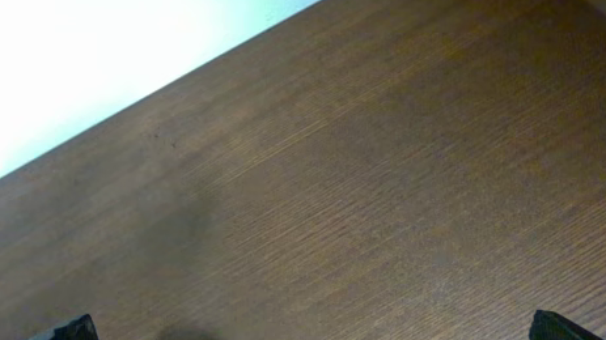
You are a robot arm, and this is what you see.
Out of the point at 213,123 and the point at 559,169, the one further from the camera is the point at 213,123.
The point at 195,254 appears at a camera distance of 38.0 centimetres.
The point at 234,113 appears at a camera distance of 44.1 centimetres.
Measured from the camera, the point at 393,28 is 45.5 centimetres away.
Straight-line distance, the point at 234,113 to the point at 346,279: 20.5 centimetres.
